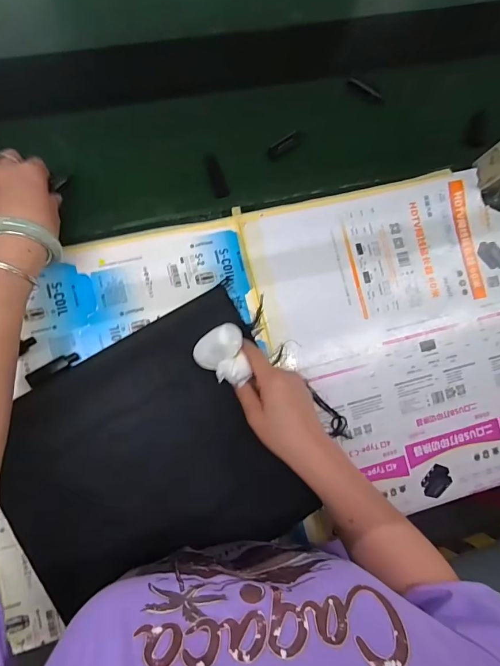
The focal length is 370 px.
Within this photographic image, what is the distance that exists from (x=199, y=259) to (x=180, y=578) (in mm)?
322

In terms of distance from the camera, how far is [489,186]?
1.669 feet

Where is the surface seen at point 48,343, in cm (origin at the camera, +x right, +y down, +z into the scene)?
(-22.1, 1.2, 39.1)

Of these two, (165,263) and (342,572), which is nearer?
(342,572)

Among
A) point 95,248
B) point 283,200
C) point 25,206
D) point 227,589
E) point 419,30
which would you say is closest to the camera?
point 227,589

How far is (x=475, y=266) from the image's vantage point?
1.677 feet

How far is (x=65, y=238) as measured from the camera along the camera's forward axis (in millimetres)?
409

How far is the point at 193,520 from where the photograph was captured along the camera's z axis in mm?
370

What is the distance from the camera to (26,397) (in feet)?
1.225

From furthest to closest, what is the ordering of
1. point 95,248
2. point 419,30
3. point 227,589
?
point 419,30, point 95,248, point 227,589

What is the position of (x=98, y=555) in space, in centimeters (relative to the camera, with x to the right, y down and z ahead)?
(-14.2, 20.9, 32.6)

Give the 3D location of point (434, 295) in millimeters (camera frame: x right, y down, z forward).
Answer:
(231, -46, 495)

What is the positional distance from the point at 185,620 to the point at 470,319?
1.537 ft

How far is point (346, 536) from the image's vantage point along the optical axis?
0.357m

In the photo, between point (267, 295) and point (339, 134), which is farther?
point (339, 134)

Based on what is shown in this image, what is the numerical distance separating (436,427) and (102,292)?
17.03 inches

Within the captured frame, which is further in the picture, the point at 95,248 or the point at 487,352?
the point at 487,352

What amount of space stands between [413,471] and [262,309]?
26.9cm

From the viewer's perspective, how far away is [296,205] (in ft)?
1.552

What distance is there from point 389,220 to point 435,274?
9.1 centimetres

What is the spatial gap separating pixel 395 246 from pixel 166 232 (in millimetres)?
287

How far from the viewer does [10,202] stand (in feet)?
1.114

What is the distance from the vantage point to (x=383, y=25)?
0.522 meters
